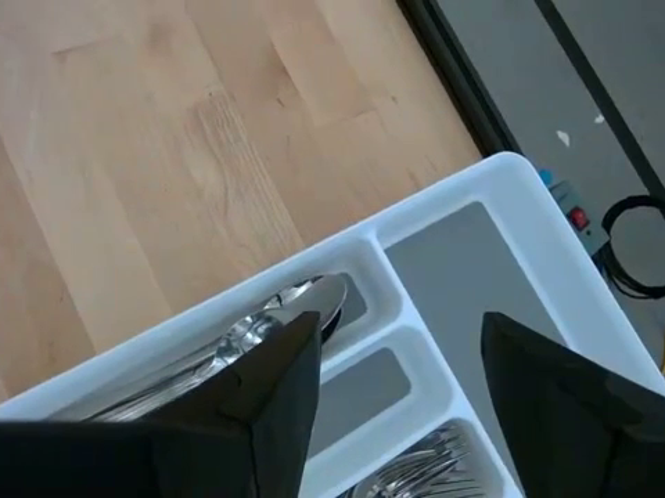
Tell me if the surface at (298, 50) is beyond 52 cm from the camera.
no
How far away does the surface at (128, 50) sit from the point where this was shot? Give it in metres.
0.316 m
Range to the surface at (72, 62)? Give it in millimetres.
307 mm
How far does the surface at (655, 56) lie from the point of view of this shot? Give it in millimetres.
1586 mm
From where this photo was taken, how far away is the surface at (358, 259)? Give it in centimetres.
27.4 cm
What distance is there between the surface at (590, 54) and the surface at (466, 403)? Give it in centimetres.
171.5 cm
